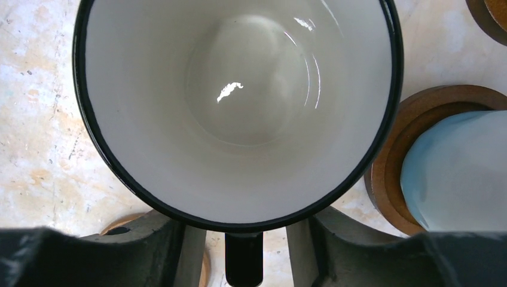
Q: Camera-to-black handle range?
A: roughly 10.4 cm
